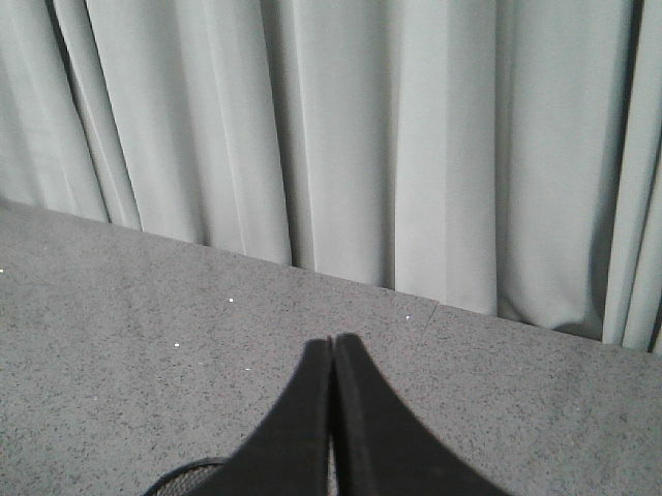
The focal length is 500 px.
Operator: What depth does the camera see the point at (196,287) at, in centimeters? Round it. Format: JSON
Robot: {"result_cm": 68}
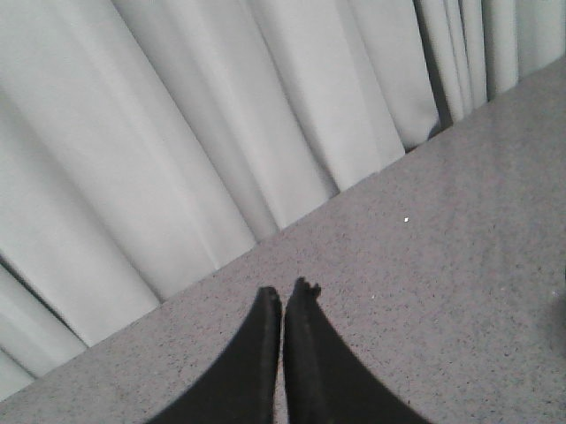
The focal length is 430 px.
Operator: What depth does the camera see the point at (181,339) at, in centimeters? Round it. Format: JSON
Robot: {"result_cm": 54}
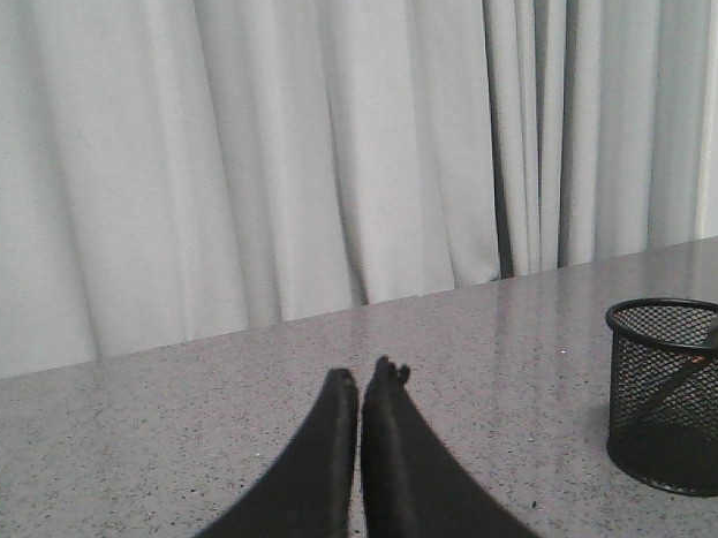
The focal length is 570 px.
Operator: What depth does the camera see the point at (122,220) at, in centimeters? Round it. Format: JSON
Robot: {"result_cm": 60}
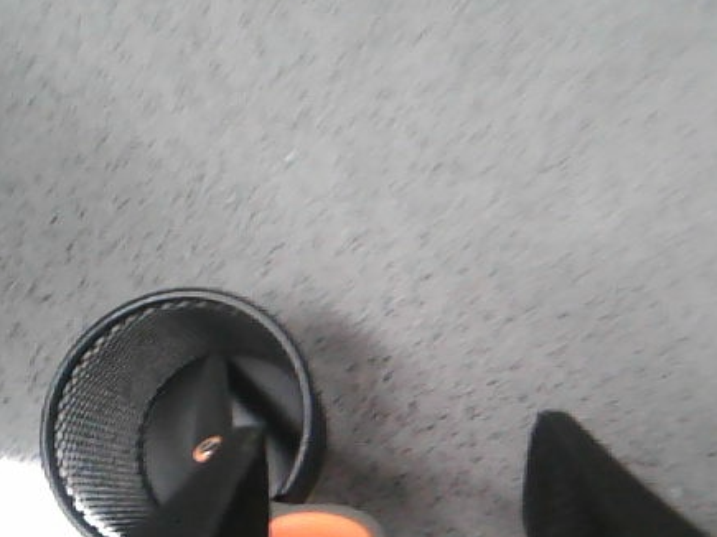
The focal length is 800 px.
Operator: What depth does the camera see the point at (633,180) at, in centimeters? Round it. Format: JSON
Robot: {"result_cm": 39}
